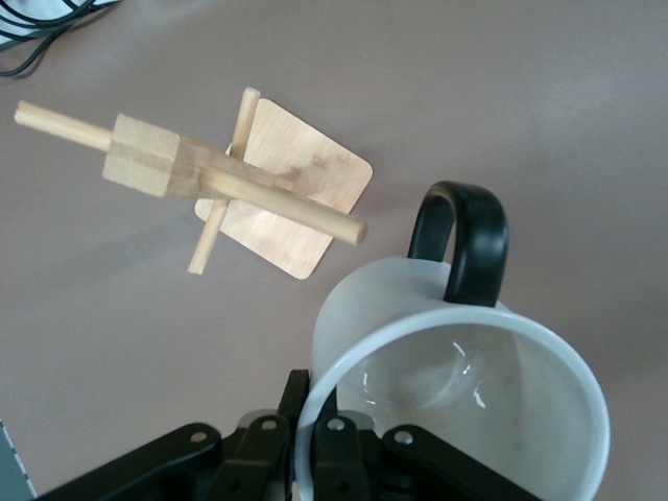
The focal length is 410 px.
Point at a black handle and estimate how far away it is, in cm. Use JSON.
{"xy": [470, 206], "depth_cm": 11.9}
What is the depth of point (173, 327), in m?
0.515
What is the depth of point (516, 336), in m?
0.155
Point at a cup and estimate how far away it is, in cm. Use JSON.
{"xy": [419, 347], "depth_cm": 19.3}
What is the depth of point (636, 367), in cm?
50.3
